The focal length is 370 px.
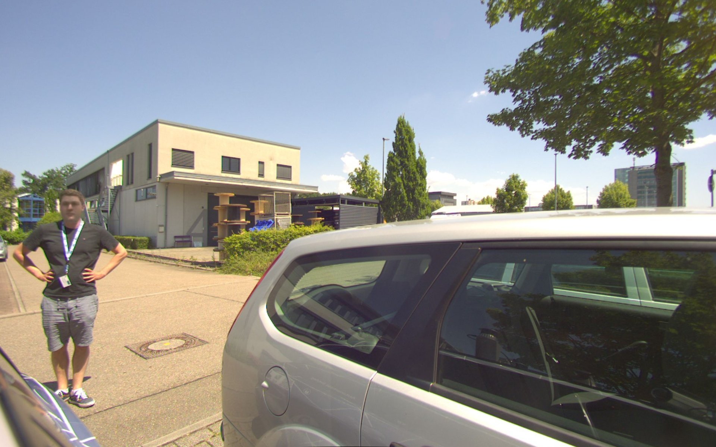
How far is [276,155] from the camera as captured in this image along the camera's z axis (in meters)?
33.7

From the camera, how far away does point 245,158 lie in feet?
104

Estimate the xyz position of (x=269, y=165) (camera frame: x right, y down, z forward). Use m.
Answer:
(-7.39, -4.90, 33.24)

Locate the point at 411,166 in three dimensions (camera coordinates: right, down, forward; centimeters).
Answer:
(427, -391, 2668)

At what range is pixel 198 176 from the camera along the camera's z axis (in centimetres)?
2583

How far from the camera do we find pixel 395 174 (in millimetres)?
26871

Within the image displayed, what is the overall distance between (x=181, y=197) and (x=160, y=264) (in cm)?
1169

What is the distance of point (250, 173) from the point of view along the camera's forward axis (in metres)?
31.8

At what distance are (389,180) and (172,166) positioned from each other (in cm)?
1611

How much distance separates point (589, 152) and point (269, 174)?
26695mm

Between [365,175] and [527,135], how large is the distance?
23.6m

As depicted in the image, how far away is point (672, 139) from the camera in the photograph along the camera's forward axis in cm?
759

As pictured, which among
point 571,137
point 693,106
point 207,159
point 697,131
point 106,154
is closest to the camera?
point 693,106

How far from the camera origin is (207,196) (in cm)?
2939

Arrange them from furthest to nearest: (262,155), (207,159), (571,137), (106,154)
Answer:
(106,154), (262,155), (207,159), (571,137)

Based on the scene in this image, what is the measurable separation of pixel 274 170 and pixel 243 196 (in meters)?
3.85

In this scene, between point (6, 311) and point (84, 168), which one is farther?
point (84, 168)

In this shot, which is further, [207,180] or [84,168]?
[84,168]

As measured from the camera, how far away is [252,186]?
2874 centimetres

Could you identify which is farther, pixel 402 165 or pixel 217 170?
pixel 217 170

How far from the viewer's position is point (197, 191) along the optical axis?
94.4 feet

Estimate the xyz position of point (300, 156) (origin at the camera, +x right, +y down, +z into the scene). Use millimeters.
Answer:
(-5008, -6138, 35540)

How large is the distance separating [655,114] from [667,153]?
0.86 metres
